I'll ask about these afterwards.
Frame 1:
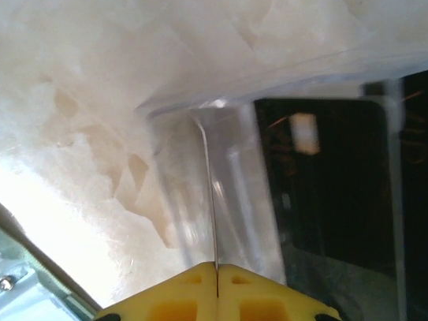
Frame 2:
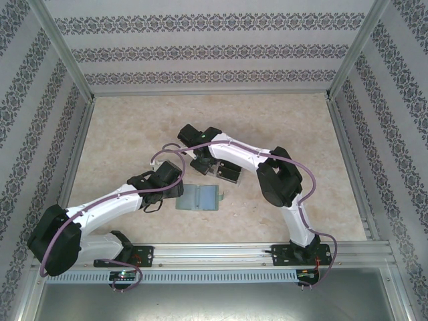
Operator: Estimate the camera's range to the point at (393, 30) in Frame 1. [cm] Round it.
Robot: 14 cm
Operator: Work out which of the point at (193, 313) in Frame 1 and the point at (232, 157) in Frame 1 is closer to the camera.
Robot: the point at (193, 313) in Frame 1
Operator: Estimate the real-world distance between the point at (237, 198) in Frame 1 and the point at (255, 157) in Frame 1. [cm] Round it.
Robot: 2 cm
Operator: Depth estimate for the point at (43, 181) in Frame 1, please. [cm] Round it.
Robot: 12 cm
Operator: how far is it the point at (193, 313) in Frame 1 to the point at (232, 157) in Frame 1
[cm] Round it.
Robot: 8 cm
